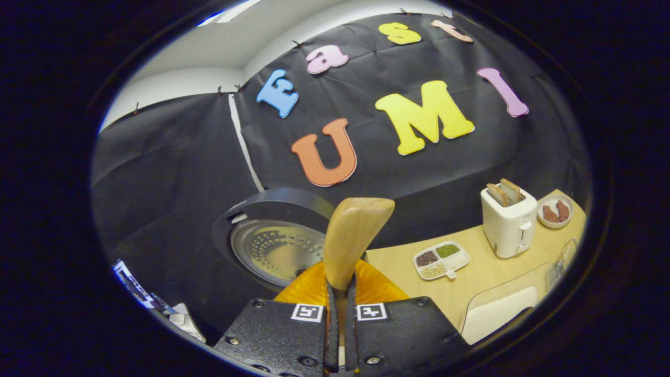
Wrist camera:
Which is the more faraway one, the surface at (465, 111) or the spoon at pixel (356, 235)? Of the surface at (465, 111) and the spoon at pixel (356, 235), the one with the larger depth is the surface at (465, 111).
